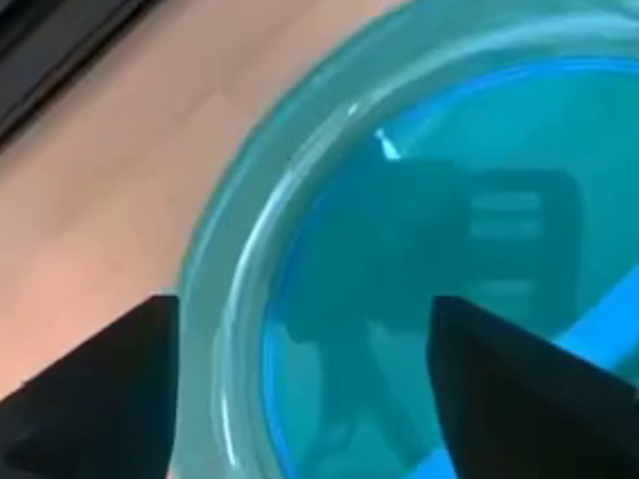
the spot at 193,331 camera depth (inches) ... 6
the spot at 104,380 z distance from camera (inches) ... 3
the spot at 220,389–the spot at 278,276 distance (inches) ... 1
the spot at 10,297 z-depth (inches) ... 6
